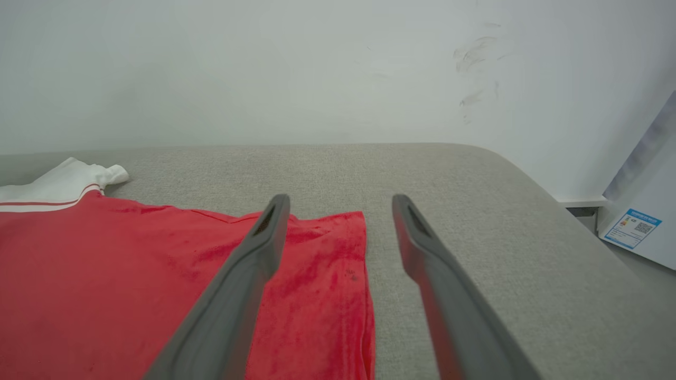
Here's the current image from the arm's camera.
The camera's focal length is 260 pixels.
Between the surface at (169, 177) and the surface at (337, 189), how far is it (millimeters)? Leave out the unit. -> 212
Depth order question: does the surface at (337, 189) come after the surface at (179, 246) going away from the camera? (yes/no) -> yes
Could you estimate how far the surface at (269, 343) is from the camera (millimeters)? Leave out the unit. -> 164
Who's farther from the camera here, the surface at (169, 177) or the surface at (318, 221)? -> surface at (169, 177)
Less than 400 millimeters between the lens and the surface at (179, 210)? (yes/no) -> yes
